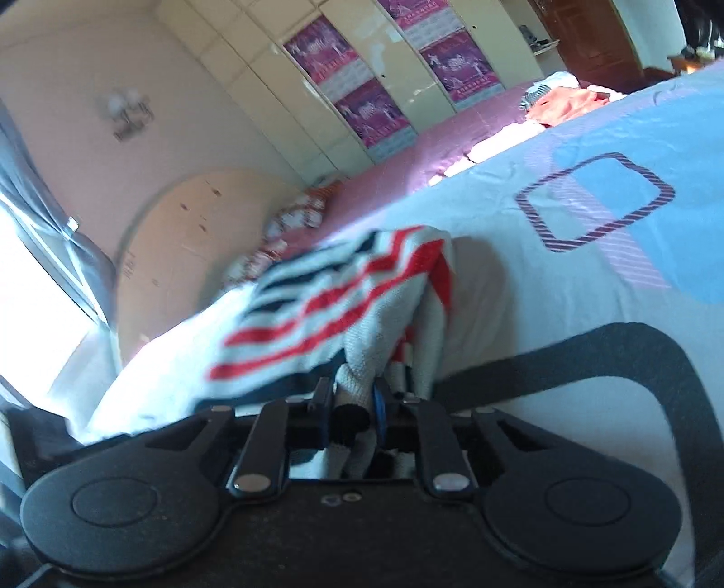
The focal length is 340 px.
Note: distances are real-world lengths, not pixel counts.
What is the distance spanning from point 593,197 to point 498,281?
0.347 feet

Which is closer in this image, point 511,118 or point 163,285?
point 511,118

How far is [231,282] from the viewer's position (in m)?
1.37

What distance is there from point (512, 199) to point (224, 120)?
2.47m

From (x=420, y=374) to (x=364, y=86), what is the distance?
2481 millimetres

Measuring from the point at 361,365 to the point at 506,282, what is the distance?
0.400ft

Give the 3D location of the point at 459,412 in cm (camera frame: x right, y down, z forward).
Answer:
(5.4, 5.4, 16.4)

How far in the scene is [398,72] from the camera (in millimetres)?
1944

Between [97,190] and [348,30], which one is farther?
[348,30]

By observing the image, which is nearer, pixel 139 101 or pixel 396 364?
pixel 396 364

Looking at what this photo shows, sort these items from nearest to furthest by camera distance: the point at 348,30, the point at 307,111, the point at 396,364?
1. the point at 396,364
2. the point at 348,30
3. the point at 307,111

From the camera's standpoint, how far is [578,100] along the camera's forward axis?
2.613ft

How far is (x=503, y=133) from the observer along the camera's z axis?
993 millimetres

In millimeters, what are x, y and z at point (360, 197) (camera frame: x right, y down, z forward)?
(25, -551, 1643)

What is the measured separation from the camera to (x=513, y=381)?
0.16 m

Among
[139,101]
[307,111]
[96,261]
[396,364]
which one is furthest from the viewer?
[307,111]

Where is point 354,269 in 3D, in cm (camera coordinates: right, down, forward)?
(-0.1, -2.6, 22.6)

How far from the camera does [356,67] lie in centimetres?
195.8

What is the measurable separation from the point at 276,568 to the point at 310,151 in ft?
9.04

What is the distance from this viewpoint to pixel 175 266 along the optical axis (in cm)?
144.8

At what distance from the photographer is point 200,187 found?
170.1 cm

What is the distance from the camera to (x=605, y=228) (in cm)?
17.4

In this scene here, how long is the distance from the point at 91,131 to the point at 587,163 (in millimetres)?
2063
